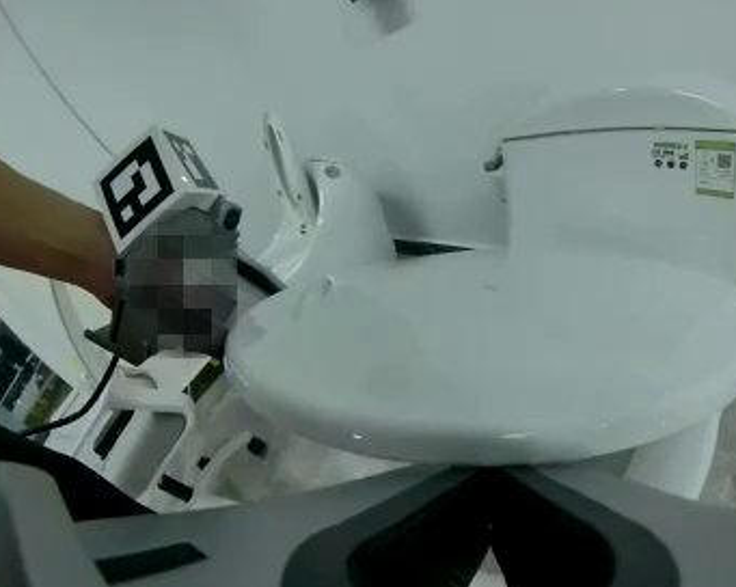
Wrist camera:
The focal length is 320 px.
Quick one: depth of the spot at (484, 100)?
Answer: Approx. 0.73 m.
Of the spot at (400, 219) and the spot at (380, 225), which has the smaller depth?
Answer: The spot at (380, 225).
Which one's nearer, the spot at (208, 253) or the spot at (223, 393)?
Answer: The spot at (208, 253).
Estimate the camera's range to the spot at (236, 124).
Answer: Approx. 1.52 m.
